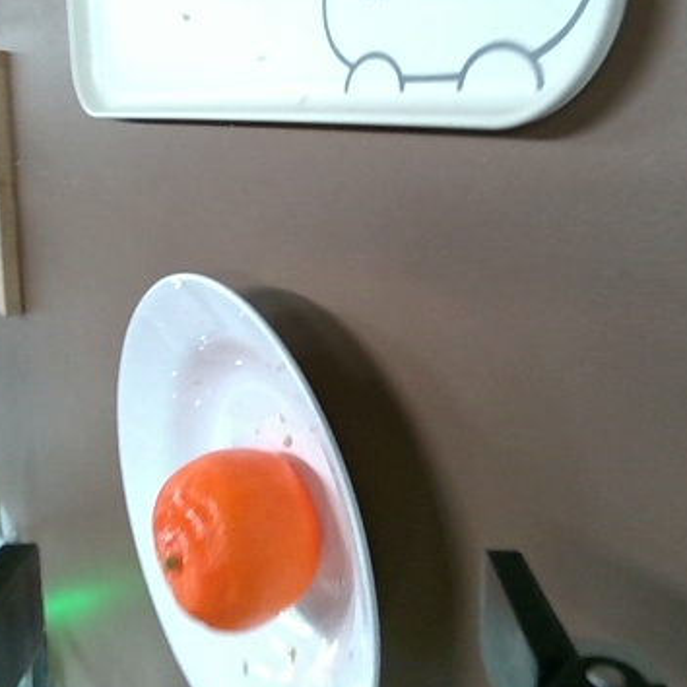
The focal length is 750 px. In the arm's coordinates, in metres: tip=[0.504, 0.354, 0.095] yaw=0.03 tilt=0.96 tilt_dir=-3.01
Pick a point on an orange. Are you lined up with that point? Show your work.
Orange: pixel (237, 530)
Where the gripper would land, going straight down: (554, 453)
Error right in the picture ≈ -0.112 m
Error up in the picture ≈ -0.060 m
Picture right, in the arm's axes = (cos(yaw), sin(yaw)) = (cos(0.03), sin(0.03)) = (1.000, 0.030)
Picture up, in the arm's axes = (-sin(yaw), cos(yaw)) = (-0.030, 1.000)
Move = error right · picture right + error up · picture up = -0.112 · (1.000, 0.030) + (-0.060) · (-0.030, 1.000) = (-0.110, -0.063) m
New position = tip + move = (0.504, 0.354) + (-0.110, -0.063) = (0.394, 0.291) m
Distance to move = √((-0.110)² + (-0.063)²) = 0.127 m
Lined up (within 0.02 m)? 0.127 ≥ 0.02, so no
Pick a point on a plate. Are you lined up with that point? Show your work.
Plate: pixel (210, 381)
Where the gripper would land, going straight down: (554, 453)
Error right in the picture ≈ -0.199 m
Error up in the picture ≈ -0.027 m, after correcting for the viewing angle (in raw pixels, the point is above the landing spot)
Picture right, in the arm's axes = (cos(yaw), sin(yaw)) = (cos(0.03), sin(0.03)) = (1.000, 0.030)
Picture up, in the arm's axes = (-sin(yaw), cos(yaw)) = (-0.030, 1.000)
Move = error right · picture right + error up · picture up = -0.199 · (1.000, 0.030) + (-0.027) · (-0.030, 1.000) = (-0.198, -0.033) m
New position = tip + move = (0.504, 0.354) + (-0.198, -0.033) = (0.306, 0.321) m
Distance to move = √((-0.198)² + (-0.033)²) = 0.201 m
Lined up (within 0.02 m)? 0.201 ≥ 0.02, so no
